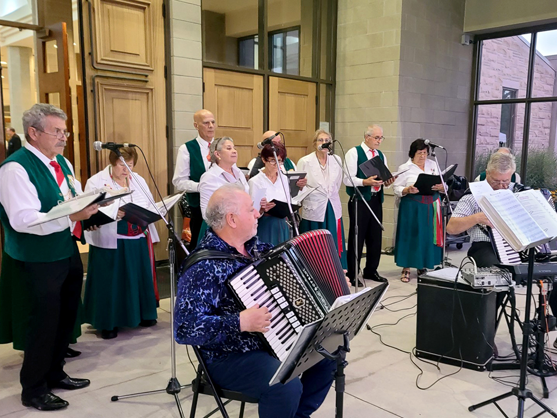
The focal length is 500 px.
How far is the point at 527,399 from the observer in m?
2.75

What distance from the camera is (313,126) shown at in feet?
22.4

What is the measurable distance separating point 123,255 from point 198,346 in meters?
1.77

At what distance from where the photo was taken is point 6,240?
2595 millimetres

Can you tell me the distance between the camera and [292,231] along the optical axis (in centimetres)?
419

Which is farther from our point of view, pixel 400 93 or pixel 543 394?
pixel 400 93

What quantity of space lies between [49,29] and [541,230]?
4.29m

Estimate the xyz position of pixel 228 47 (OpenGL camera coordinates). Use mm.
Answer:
(-575, 1868, -5790)

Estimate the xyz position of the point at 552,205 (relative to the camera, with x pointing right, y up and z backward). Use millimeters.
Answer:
(1514, 18, -2758)

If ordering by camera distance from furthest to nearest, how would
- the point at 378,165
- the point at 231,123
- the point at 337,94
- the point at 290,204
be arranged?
the point at 337,94, the point at 231,123, the point at 378,165, the point at 290,204

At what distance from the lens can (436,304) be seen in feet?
10.4

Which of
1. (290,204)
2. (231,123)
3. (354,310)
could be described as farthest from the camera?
(231,123)

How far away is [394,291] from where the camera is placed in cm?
479

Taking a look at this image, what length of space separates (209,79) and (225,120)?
49 cm

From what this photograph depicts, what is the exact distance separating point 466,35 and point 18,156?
655 cm

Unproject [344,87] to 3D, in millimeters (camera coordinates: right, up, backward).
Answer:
(923, 1689, -6931)

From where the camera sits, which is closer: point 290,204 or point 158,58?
point 290,204

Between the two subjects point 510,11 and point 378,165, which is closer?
point 378,165

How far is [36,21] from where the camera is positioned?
4.95 metres

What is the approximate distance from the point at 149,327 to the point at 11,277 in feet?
4.07

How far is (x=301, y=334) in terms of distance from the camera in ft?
5.28

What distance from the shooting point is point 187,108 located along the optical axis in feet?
17.1

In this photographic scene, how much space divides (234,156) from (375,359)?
5.61ft
